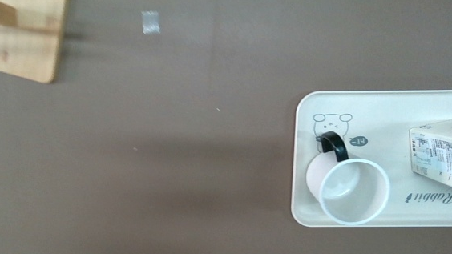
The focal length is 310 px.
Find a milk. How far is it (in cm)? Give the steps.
Location: (434, 151)
Endpoints: (433, 123), (433, 179)
Apparent span = 179 - 123 = 56 px
Real span ~ 8.2 cm
Depth = focal length * real span / apparent span = 310 * 8.2 / 56 = 45.4 cm
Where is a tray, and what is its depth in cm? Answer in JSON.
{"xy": [305, 159], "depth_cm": 48.5}
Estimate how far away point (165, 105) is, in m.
0.477
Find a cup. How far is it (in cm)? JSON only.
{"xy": [352, 191], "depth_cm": 49.5}
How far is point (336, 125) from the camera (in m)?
0.473
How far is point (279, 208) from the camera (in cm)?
50.7
